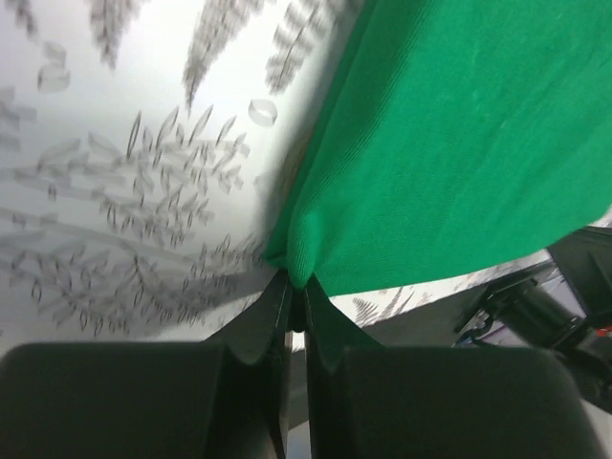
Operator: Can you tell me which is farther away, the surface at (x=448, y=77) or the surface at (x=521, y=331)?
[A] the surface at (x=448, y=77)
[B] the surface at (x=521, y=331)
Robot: B
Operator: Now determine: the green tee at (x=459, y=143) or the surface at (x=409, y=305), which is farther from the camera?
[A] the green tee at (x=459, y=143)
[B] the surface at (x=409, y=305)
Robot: B
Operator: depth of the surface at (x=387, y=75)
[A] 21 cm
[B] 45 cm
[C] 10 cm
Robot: C
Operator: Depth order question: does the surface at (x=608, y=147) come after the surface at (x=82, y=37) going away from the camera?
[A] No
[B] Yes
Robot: B
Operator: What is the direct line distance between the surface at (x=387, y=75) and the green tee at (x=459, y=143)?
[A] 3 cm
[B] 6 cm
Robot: B
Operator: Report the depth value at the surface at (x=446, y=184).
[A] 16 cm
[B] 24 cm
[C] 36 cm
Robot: A
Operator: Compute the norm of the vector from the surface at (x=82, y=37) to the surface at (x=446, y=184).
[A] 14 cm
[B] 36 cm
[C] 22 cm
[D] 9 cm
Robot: A
